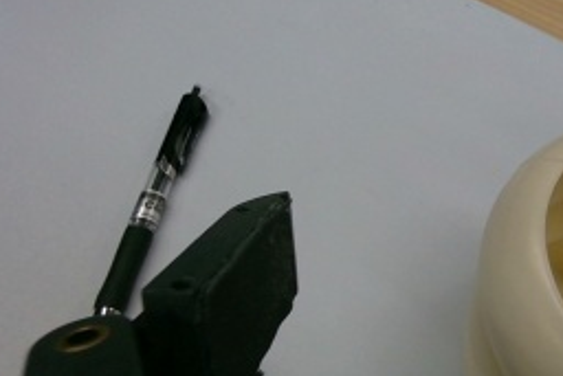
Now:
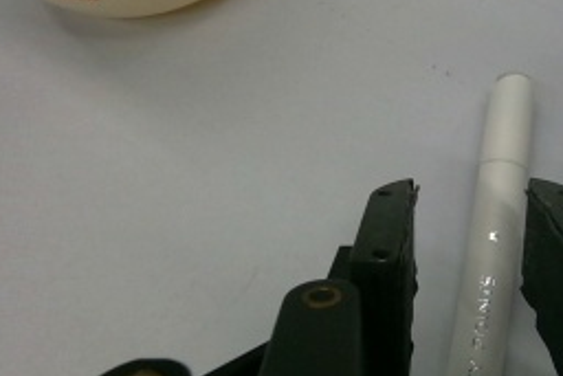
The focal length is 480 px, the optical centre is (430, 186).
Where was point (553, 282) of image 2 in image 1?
on the gripper
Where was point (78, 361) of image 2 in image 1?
out of view
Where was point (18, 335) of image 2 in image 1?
out of view
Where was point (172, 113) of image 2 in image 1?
out of view
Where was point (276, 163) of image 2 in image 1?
out of view
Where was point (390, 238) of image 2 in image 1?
on the gripper
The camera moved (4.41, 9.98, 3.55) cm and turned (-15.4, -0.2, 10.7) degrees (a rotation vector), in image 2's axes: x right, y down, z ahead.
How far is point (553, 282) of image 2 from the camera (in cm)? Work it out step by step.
Match in image 1: it moves with the camera, so can't triangulate
Depth ≈ 8.1 cm
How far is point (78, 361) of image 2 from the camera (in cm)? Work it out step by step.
Match in image 1: out of view, so can't triangulate
Depth ≈ 12.4 cm
